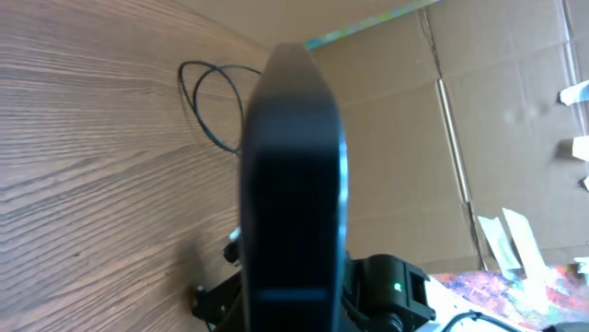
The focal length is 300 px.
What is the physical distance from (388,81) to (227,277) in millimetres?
746

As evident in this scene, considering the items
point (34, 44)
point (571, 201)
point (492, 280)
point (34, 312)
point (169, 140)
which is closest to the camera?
point (34, 312)

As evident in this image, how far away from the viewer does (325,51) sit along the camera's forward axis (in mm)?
989

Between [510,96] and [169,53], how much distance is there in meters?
0.870

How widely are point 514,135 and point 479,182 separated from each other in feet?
0.526

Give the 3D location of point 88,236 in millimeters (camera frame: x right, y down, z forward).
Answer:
(-216, 73, 310)

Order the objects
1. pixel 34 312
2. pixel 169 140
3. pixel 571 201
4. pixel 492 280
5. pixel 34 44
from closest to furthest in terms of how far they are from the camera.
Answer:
1. pixel 34 312
2. pixel 34 44
3. pixel 169 140
4. pixel 571 201
5. pixel 492 280

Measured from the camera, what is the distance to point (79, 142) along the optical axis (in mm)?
324

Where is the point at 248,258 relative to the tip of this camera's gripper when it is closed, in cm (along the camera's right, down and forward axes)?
(-0.8, -1.7, -4.2)

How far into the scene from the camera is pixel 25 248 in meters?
0.261

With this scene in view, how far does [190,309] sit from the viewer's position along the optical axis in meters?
0.409

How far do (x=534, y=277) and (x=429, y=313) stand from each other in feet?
2.659

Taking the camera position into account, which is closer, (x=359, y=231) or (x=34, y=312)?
(x=34, y=312)

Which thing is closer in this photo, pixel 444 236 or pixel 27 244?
pixel 27 244

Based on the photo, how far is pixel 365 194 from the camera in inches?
39.87

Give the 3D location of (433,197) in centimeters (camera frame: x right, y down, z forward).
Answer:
(43.3, 9.8, 93.7)

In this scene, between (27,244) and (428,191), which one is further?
(428,191)

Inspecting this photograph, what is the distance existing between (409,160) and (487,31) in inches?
16.30

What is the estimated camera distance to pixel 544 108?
2.616ft

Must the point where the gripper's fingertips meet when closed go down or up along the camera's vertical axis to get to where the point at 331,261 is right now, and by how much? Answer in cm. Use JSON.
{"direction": "up", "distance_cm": 1.7}

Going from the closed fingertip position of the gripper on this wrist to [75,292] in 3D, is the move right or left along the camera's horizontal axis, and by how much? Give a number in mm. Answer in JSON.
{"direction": "left", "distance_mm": 213}

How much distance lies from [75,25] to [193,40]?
23.1 centimetres

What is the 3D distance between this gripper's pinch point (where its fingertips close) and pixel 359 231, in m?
0.992

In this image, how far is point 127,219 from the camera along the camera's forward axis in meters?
0.355

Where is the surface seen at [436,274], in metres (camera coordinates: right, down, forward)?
(0.462, 0.352, 0.972)

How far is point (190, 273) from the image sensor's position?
1.385ft

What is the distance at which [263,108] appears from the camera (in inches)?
2.12
